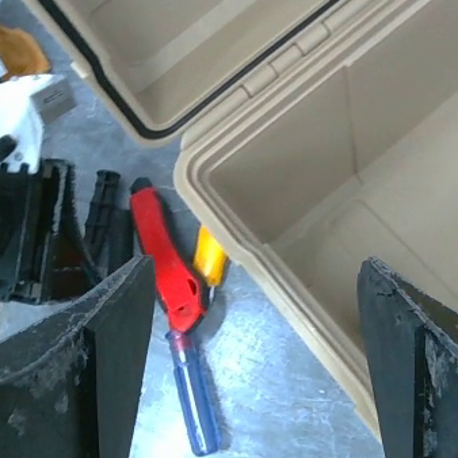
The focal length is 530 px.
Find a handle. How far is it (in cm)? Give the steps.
Location: (199, 415)
Endpoints: (178, 332), (208, 453)
Size in pixels = √((208 − 178)² + (453 − 332)²) = 125 px
Real size ≈ 9.1 cm
Distance from the camera = focal length × real size / size in pixels = 530 × 9.1 / 125 = 38.6 cm
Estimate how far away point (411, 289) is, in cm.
11.9
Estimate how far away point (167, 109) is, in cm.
28.6
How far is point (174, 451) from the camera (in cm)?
40.9
